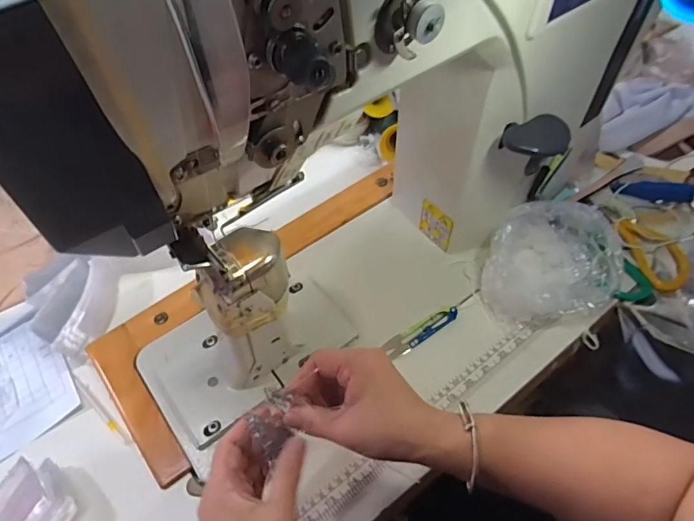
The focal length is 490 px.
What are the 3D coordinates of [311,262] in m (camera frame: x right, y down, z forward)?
(-0.042, 0.002, 0.592)

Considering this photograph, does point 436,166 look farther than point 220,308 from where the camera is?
Yes

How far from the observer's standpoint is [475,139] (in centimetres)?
46.9

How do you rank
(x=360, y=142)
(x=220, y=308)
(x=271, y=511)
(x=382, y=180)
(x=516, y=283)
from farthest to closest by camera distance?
(x=360, y=142), (x=382, y=180), (x=516, y=283), (x=220, y=308), (x=271, y=511)

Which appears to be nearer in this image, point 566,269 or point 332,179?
point 566,269

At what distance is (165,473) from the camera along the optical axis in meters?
0.470

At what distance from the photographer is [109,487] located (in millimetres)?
471

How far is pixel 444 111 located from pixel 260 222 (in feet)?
1.047

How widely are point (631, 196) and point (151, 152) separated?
0.609 metres

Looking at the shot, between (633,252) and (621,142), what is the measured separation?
0.219m

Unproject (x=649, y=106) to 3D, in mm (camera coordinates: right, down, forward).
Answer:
(426, -216, 696)

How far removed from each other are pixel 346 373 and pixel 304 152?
0.161m

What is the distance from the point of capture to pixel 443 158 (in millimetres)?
524

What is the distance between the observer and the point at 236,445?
364mm

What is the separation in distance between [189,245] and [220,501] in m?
0.178

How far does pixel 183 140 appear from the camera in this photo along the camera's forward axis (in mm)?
254

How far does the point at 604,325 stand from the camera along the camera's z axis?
567 mm

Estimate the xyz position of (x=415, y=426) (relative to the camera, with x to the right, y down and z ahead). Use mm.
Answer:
(49, 119, 354)

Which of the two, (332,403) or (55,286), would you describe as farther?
(55,286)

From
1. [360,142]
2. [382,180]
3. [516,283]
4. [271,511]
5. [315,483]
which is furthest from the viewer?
[360,142]

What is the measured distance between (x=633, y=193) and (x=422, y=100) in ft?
1.080

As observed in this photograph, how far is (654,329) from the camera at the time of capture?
548 millimetres

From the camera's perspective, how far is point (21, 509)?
44.0 cm
